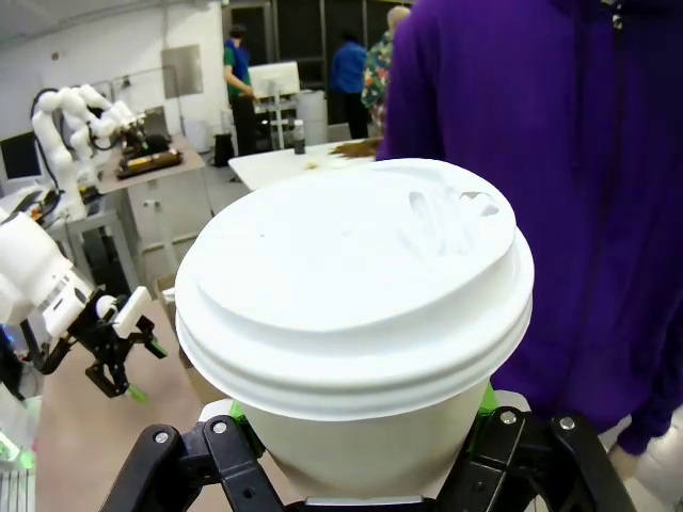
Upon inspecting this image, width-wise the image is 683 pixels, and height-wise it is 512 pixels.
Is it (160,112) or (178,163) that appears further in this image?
(160,112)

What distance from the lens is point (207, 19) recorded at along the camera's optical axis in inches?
196.73

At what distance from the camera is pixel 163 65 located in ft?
16.59

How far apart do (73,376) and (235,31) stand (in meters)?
4.11

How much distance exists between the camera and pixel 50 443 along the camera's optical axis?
51.9cm

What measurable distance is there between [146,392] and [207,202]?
10.910ft

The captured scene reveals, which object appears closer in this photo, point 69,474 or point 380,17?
point 69,474

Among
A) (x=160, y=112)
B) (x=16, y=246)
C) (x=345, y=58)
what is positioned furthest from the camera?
(x=160, y=112)

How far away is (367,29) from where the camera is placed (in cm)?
550.4

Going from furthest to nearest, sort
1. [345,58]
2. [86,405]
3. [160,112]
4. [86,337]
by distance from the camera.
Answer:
[160,112] → [345,58] → [86,405] → [86,337]

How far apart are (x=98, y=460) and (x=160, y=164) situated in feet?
5.86

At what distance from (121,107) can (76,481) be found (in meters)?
2.09

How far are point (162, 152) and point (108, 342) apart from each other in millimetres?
2007

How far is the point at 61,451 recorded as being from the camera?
0.51 meters

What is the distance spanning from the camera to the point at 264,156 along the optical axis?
1.97 meters

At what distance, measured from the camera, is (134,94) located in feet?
16.55

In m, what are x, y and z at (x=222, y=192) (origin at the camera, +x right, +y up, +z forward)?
(-1.271, 0.782, 3.966)

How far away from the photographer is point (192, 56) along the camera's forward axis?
5197 mm

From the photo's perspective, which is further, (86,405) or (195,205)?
(195,205)

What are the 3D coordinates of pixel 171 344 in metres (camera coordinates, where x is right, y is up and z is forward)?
(-0.365, -0.167, 0.767)

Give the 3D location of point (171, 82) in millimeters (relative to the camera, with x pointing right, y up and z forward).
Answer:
(-2684, 2885, 5241)

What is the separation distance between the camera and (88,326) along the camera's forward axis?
0.45 m

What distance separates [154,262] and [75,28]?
14.909 feet
